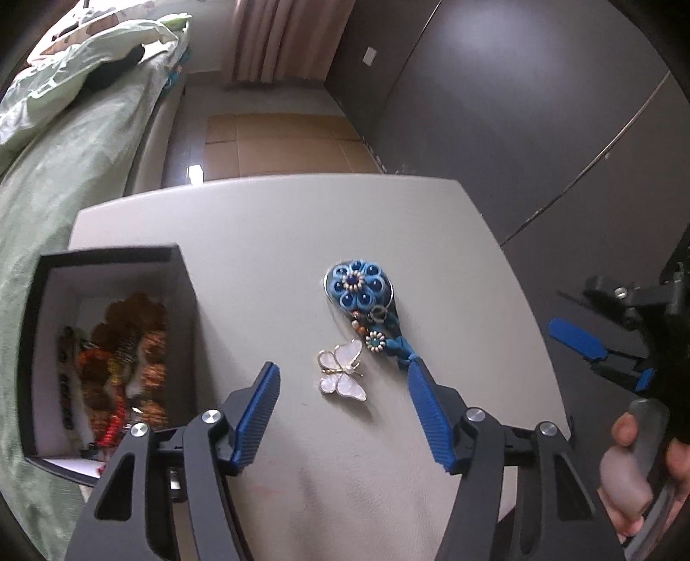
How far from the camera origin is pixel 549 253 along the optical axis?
0.480m

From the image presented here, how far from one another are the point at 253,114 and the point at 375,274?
1.210 metres

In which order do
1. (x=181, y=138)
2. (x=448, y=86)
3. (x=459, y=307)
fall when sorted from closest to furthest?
(x=459, y=307) < (x=448, y=86) < (x=181, y=138)

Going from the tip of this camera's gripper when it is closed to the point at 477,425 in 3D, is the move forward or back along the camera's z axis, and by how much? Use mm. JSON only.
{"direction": "back", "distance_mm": 65}

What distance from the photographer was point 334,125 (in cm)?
108.1

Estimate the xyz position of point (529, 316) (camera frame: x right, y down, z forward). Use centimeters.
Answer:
(21.0, 2.4, 24.9)

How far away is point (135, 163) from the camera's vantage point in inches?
14.28

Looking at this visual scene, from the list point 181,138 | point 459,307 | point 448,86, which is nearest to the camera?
point 459,307

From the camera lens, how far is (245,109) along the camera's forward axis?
3.162ft

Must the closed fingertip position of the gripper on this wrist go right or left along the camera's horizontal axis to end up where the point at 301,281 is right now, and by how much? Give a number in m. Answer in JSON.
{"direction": "left", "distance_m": 0.031}

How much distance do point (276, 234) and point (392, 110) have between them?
97.4 centimetres

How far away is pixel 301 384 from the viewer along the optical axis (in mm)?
157

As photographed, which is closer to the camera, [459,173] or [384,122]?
[459,173]

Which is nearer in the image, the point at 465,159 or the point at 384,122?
the point at 465,159

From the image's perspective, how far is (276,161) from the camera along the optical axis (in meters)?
0.862

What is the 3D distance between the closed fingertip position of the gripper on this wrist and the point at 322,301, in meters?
0.065

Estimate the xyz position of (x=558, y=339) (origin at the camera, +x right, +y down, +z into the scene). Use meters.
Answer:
(0.171, 0.035, 0.159)

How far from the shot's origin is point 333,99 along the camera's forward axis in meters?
1.215

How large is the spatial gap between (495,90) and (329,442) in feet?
2.699

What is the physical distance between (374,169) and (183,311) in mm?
1038

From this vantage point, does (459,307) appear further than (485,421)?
Yes

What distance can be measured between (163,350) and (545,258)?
0.694 m

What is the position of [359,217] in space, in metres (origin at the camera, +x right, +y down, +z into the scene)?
(0.013, -0.070, 0.230)

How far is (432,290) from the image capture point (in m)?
0.220

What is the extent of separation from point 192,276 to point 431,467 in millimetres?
216

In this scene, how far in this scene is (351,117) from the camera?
111.0cm

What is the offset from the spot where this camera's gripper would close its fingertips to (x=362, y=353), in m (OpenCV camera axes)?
(0.012, 0.005, 0.047)
